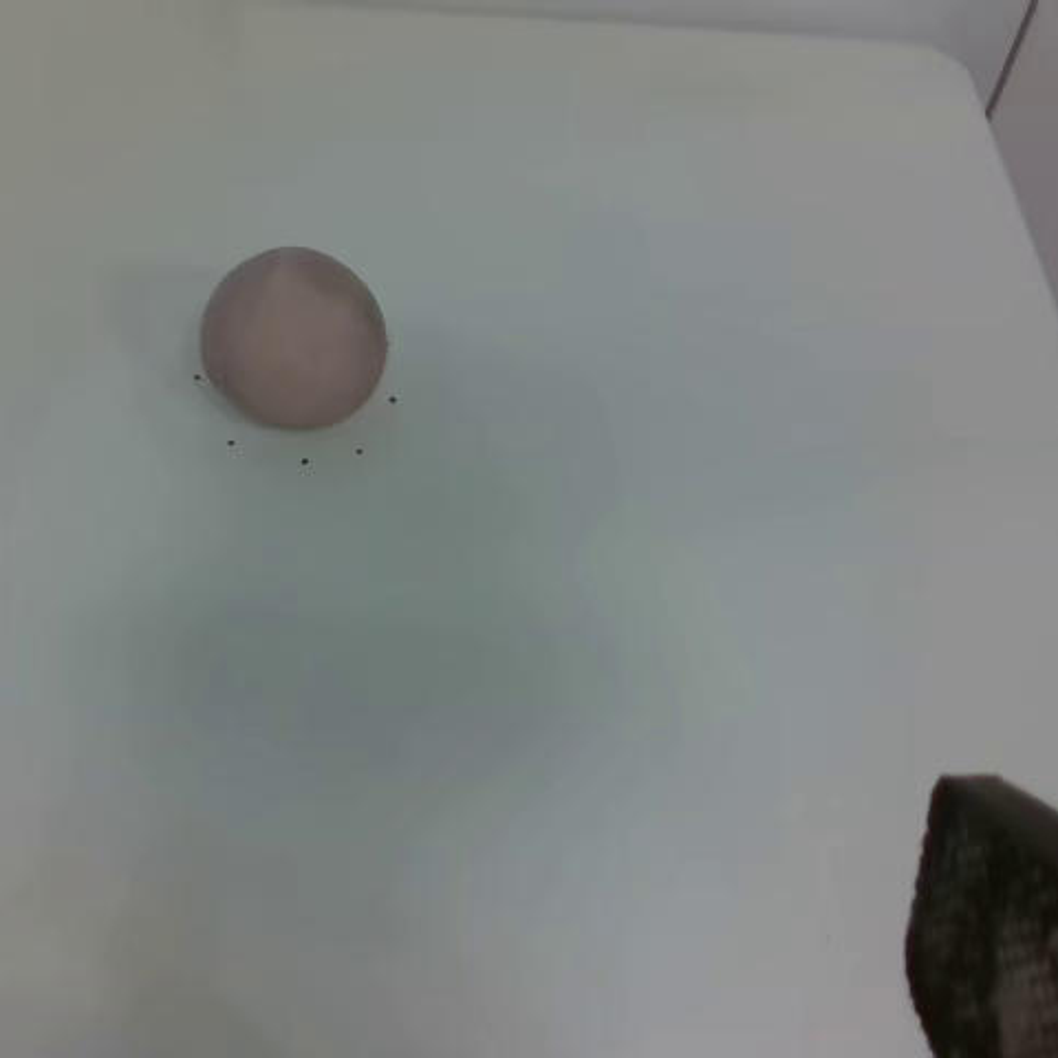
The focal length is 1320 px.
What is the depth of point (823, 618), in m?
0.439
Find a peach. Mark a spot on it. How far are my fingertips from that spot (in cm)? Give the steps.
Where the fingertips would meet: pixel (414, 878), depth ~ 12.0 cm
Peach: pixel (296, 336), depth ~ 45.3 cm
Forward = object depth - fingertip depth = 45.3 - 12.0 = 33.3 cm
Right of the fingertips ~ -2.7 cm
Down from the fingertips ~ -10.0 cm
Total distance = sqrt(forward**2 + right**2 + down**2) = sqrt(33.3**2 + (-2.7)**2 + (-10.0)**2) = 34.9 cm
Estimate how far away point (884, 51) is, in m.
0.646
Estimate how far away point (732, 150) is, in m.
0.600
